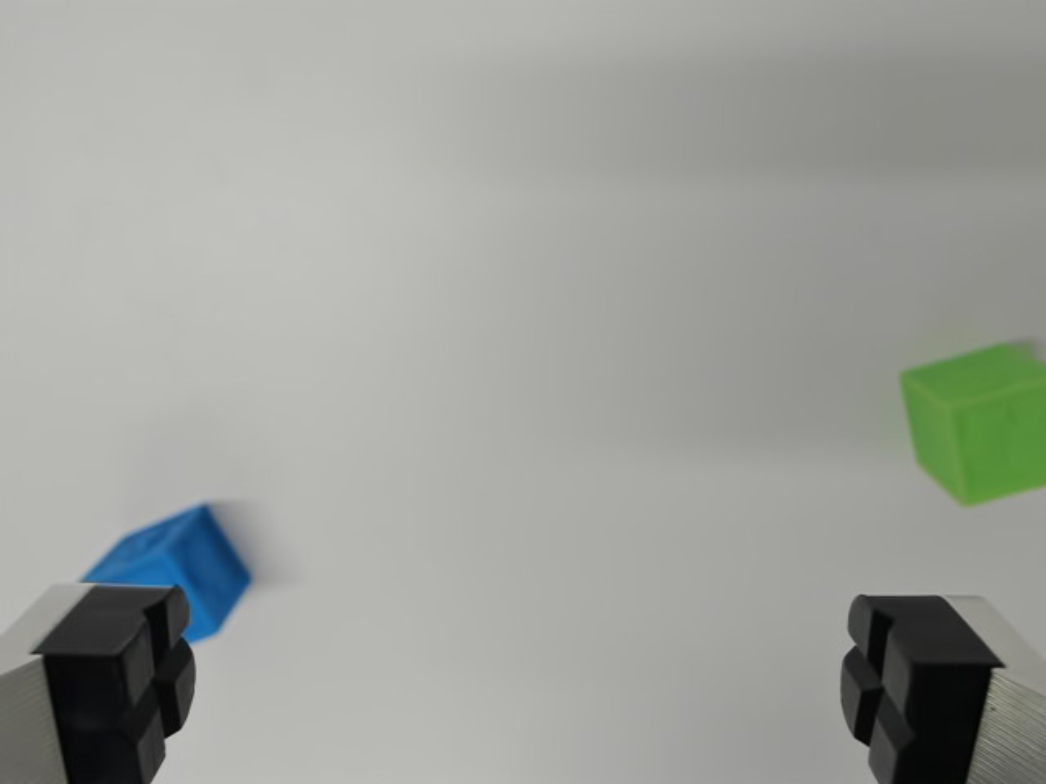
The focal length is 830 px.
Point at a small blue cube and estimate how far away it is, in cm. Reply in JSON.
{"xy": [177, 564], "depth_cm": 40.8}
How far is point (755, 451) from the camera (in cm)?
44.1
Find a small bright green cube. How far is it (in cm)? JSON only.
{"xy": [979, 422], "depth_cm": 38.0}
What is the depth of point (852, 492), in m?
0.447
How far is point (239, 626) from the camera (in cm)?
47.9
